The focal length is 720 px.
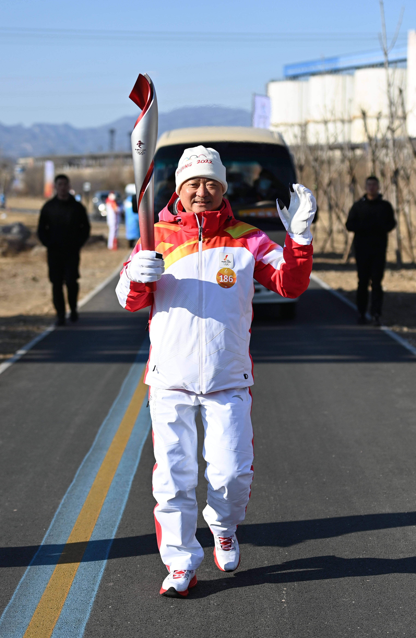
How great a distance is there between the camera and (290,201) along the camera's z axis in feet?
10.4

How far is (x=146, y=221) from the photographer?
317 centimetres

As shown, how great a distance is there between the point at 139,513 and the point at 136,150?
228 cm

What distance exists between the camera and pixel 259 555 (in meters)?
3.78

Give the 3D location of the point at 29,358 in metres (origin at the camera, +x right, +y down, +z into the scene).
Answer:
(-2.15, 0.48, 8.74)

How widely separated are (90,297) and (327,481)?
969 cm

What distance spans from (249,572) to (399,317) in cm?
838

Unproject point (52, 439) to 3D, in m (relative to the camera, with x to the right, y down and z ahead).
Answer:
(-1.24, 0.96, 5.75)

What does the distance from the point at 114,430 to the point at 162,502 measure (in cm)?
267

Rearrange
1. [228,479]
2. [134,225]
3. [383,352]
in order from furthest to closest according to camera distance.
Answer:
[134,225], [383,352], [228,479]

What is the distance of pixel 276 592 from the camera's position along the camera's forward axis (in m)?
3.41

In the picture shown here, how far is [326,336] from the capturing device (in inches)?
390

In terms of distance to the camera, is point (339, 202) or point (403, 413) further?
point (339, 202)

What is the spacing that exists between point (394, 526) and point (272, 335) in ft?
19.5

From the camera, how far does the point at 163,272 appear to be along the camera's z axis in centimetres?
329

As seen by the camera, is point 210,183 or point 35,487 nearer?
point 210,183

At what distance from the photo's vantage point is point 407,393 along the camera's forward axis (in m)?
7.05

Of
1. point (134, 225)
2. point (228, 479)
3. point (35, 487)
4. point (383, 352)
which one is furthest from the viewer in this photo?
point (134, 225)

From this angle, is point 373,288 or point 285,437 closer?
point 285,437

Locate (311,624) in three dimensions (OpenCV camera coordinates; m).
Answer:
(0.45, 1.32, 3.14)

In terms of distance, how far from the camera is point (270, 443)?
221 inches

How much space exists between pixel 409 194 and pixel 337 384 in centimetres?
1191

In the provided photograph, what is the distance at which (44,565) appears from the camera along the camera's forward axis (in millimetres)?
3684
